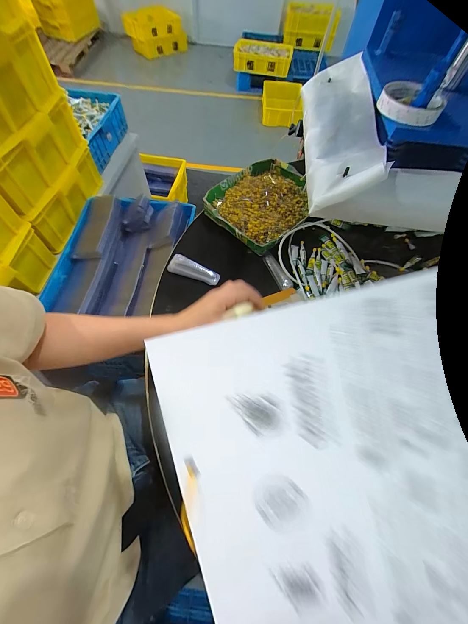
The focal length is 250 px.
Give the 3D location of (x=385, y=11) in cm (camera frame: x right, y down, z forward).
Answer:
(37.3, -74.0, 61.2)

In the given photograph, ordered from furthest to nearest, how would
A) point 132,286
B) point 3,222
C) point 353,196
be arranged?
point 132,286 > point 3,222 > point 353,196

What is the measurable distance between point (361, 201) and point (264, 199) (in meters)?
0.266

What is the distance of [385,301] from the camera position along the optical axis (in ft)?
0.482

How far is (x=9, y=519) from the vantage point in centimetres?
15.0

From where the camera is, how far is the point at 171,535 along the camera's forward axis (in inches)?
13.92

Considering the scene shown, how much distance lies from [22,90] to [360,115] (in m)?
0.755

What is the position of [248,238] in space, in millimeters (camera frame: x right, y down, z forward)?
(31, -162, 547)

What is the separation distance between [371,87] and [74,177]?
2.694 feet

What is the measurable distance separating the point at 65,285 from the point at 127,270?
171mm

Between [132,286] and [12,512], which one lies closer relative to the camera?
[12,512]

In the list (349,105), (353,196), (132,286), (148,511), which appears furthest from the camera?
(132,286)

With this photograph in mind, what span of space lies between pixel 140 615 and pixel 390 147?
0.800m

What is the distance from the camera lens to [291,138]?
125.5 centimetres

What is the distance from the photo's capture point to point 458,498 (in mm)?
160

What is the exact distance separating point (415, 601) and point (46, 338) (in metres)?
0.419

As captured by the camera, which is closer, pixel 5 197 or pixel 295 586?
pixel 295 586

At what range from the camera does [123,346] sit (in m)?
0.339

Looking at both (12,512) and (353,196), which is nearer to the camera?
(12,512)

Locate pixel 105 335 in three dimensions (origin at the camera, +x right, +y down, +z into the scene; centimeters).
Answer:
(-17.1, 3.2, 33.1)

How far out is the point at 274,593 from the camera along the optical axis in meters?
0.152

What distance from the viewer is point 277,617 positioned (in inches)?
5.94

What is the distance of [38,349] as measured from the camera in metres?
0.317
